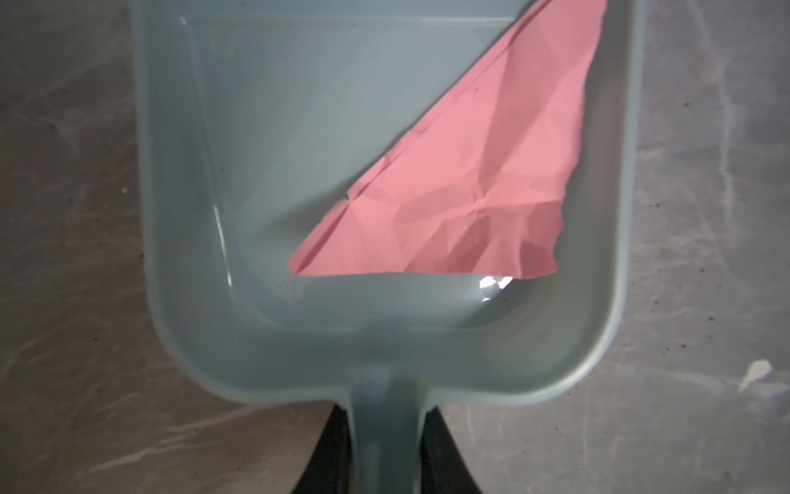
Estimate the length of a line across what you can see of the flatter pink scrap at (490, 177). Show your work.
Real size ≈ 5.2 cm
Opposite edges: (426, 113), (555, 242)
Apparent size = √((555 − 426)² + (242 − 113)²) = 182 px
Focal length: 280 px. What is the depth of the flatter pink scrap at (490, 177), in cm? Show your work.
Depth = focal length × real size / apparent size = 280 × 5.2 / 182 = 8.0 cm
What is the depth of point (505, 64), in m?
0.079
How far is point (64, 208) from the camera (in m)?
0.091
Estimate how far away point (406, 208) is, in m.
0.083
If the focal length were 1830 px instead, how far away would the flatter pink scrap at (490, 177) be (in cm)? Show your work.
Depth = focal length × real size / apparent size = 1830 × 5.2 / 182 = 52.3 cm
